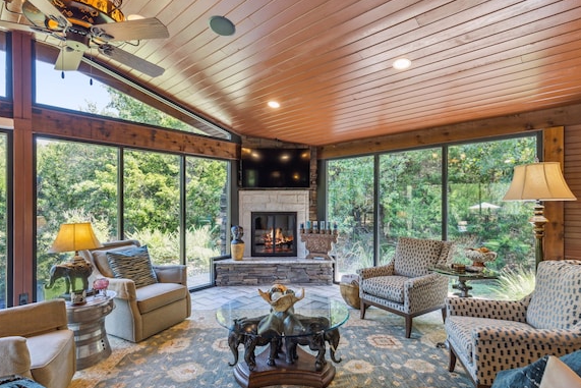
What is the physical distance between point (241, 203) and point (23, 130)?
10.6ft

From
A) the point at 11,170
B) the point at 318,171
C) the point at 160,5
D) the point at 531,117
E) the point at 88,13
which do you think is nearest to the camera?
the point at 88,13

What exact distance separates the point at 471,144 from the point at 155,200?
4624 mm

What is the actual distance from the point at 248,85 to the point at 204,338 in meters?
2.93

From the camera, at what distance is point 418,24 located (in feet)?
7.86

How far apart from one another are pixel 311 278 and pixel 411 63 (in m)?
3.71

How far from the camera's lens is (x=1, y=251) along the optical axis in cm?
319

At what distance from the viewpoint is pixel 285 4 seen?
2344 millimetres

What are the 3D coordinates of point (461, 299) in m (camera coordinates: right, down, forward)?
(1.45, 0.90, 2.66)

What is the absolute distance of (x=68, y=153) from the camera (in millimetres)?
3721

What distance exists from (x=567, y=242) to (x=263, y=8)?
4106mm

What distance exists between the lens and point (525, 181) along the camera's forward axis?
2.79 meters

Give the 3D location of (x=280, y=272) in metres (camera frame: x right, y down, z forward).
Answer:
(-0.19, 1.36, 5.30)

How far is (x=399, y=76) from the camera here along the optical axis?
10.4 feet

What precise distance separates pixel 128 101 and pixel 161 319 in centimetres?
304

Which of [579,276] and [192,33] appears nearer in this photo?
[579,276]

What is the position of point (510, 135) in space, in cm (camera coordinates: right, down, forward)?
(279, -74, 403)

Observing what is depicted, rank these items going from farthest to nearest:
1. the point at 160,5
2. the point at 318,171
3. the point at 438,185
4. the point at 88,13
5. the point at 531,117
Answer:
the point at 318,171
the point at 438,185
the point at 531,117
the point at 160,5
the point at 88,13

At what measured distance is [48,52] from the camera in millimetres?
3606

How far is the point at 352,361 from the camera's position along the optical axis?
279cm

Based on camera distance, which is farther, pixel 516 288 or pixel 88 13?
pixel 516 288

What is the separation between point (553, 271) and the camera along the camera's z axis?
7.88 ft

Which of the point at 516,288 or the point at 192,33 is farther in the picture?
the point at 516,288
